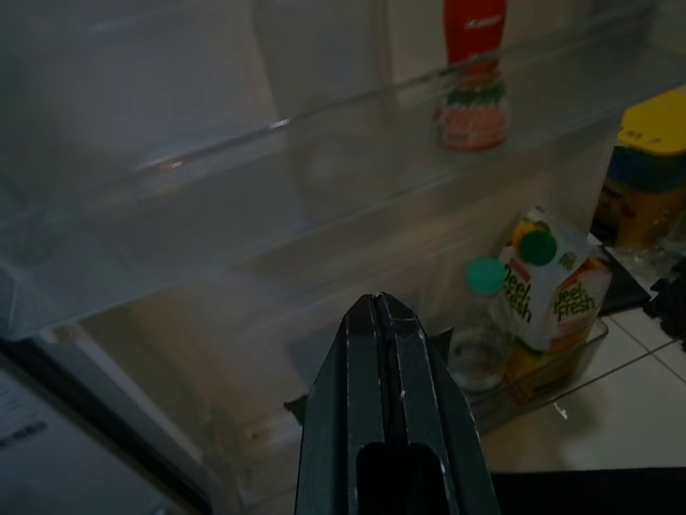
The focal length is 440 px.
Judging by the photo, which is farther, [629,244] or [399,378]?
[629,244]

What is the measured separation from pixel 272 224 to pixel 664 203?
38.00 inches

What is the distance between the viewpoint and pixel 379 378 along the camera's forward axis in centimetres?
7.8

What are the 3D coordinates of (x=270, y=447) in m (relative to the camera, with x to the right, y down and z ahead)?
(-0.082, 0.200, 0.450)

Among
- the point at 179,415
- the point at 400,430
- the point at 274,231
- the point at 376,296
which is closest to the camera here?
the point at 400,430

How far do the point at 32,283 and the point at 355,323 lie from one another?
201 mm

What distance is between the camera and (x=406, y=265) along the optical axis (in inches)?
16.27

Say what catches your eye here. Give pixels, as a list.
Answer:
- door (215,161)

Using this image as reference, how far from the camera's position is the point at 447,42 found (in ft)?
0.685

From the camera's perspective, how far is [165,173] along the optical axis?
0.253 meters

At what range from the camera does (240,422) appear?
17.87 inches

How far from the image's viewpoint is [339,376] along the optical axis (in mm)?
82

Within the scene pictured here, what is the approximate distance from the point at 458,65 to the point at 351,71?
0.090m

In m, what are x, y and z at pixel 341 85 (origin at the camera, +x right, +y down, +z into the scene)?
(-0.005, -0.111, 0.281)

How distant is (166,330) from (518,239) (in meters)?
0.310

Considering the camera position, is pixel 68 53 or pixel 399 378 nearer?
pixel 399 378

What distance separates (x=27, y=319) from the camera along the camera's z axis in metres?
0.197

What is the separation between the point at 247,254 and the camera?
20.2 cm
